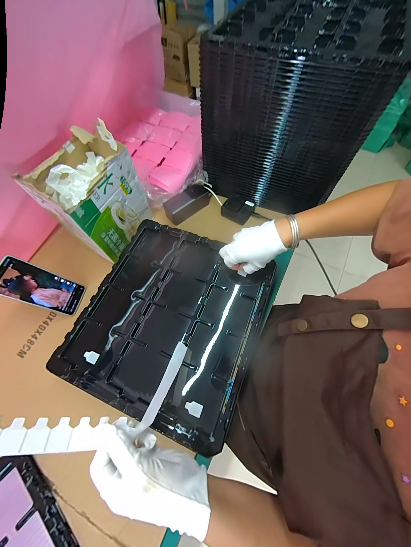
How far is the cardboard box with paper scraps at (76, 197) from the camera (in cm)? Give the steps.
Endpoints: (31, 171), (118, 258)
Physical size ≈ 28.9 cm
Size in pixels = √((118 − 31)² + (258 − 171)²) = 123 px
Focal length ≈ 210 px
Depth = focal length × physical size ÷ size in pixels = 210 × 28.9 ÷ 123 = 49.3 cm
